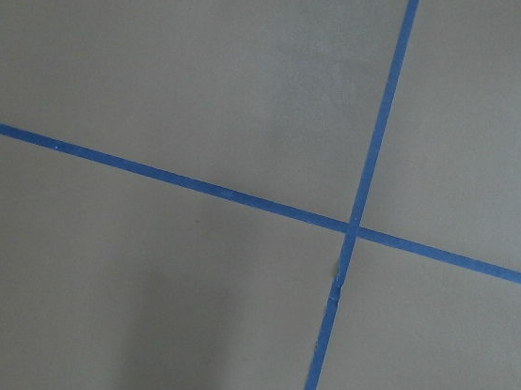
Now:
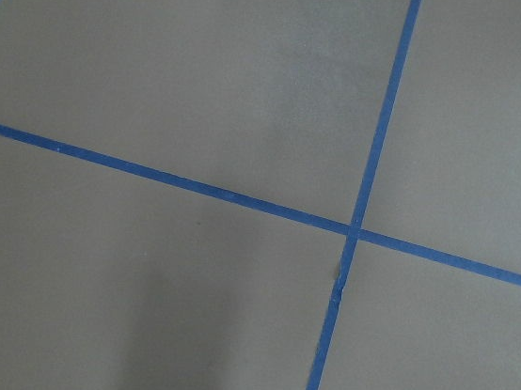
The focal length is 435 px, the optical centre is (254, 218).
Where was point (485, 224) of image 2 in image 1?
[484, 221]
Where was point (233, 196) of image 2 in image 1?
[232, 194]
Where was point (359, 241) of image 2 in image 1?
[358, 238]
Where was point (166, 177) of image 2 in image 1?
[165, 175]
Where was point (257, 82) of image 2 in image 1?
[255, 79]
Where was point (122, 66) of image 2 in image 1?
[120, 64]
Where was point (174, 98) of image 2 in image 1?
[172, 96]
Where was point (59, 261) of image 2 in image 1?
[57, 260]
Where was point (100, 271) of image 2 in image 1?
[98, 269]
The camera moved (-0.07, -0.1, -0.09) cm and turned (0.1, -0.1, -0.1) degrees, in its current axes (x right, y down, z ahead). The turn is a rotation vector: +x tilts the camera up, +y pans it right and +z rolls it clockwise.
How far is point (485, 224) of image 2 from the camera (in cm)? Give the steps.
Match in image 1: (484, 221)
Lens distortion: small
With the camera's turn undone = (484, 221) rotated by (-0.1, 0.1, 0.1) degrees = (485, 222)
Shift in y = 222 - 224 = -2 px, too small to triangulate
Depth ≈ 40.3 cm
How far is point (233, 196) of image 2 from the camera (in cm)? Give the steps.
Match in image 1: (232, 194)
Lens distortion: small
With the camera's turn undone = (232, 194) rotated by (-0.1, 0.1, 0.1) degrees = (233, 195)
Shift in y = 195 - 196 = -1 px, too small to triangulate
Depth ≈ 40.6 cm
